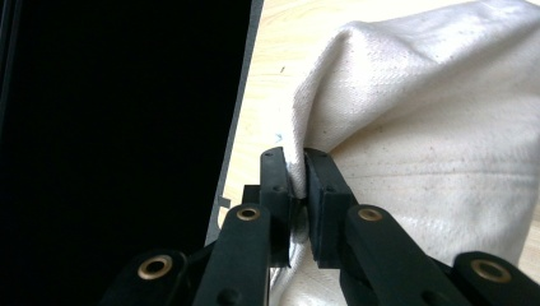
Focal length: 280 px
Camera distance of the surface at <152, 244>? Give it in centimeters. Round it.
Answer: 112 cm.
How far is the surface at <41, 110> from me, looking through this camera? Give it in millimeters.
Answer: 775 mm.
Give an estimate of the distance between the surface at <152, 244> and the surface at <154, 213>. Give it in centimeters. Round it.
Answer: 14 cm.
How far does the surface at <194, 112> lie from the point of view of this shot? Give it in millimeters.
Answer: 1110 mm.
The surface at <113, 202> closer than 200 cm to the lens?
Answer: Yep.
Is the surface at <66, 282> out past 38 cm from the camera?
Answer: Yep.
